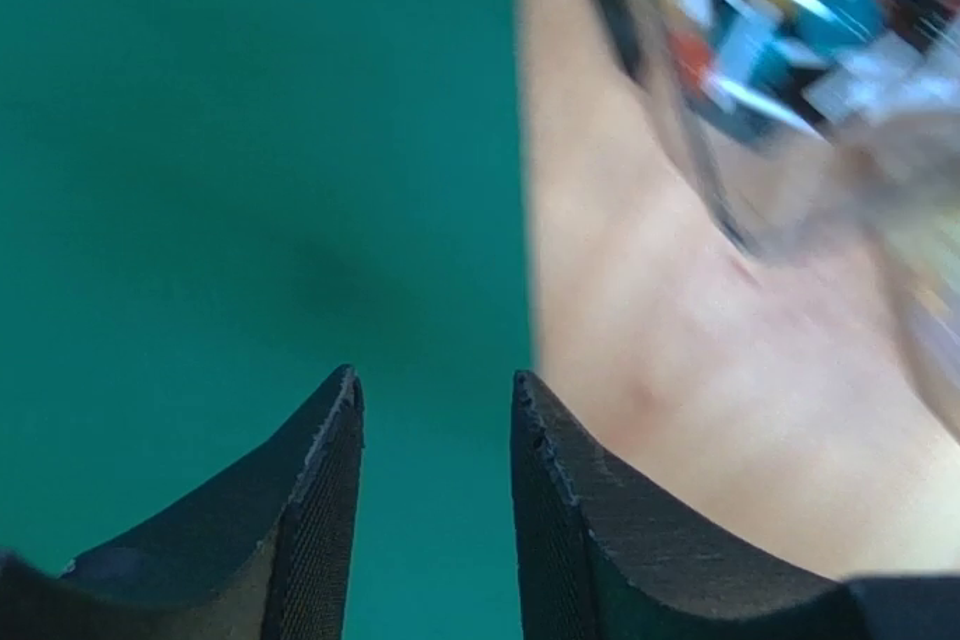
**Question:** Check the distance from my fingertips to the green notebook near (16, 161).
[A] 6.2cm [B] 52.6cm [C] 25.8cm [D] 12.7cm
**Answer:** D

